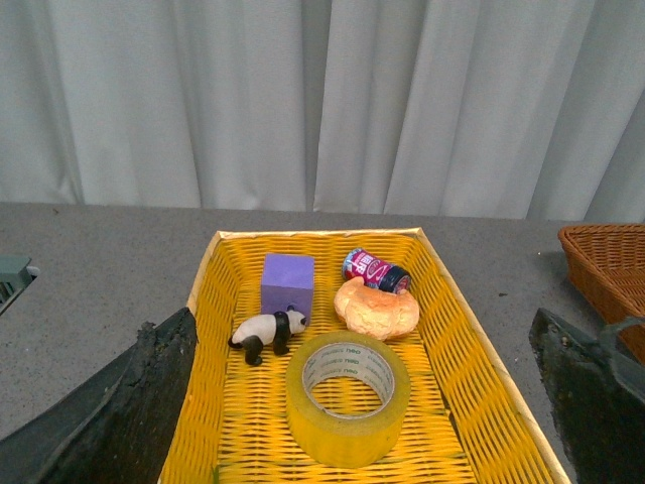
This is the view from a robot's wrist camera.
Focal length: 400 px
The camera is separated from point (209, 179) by 69.1 centimetres.
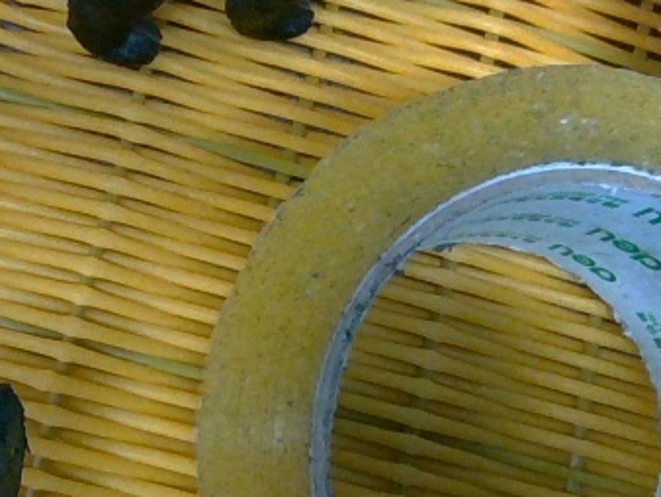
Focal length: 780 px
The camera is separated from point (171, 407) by 14.7 centimetres.
